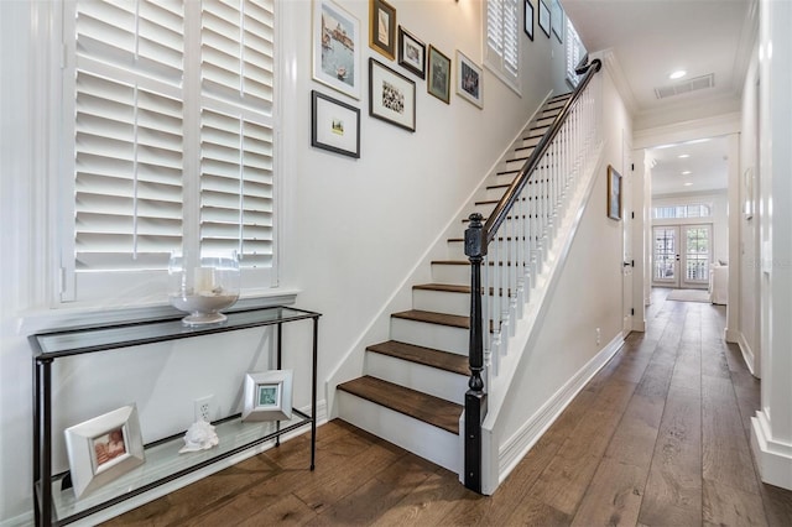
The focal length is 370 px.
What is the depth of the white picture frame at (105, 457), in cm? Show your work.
Endpoints: (68, 464), (141, 436)
Real span ≈ 27.0 cm
Apparent span = √((141 - 68)² + (464 - 436)²) = 78 px
Depth = focal length × real span / apparent span = 370 × 27.0 / 78 = 128.1 cm
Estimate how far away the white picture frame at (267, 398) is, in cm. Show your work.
Endpoints: (267, 370), (267, 421)
Real span ≈ 24.1 cm
Apparent span = 421 - 370 = 51 px
Depth = focal length × real span / apparent span = 370 × 24.1 / 51 = 174.8 cm
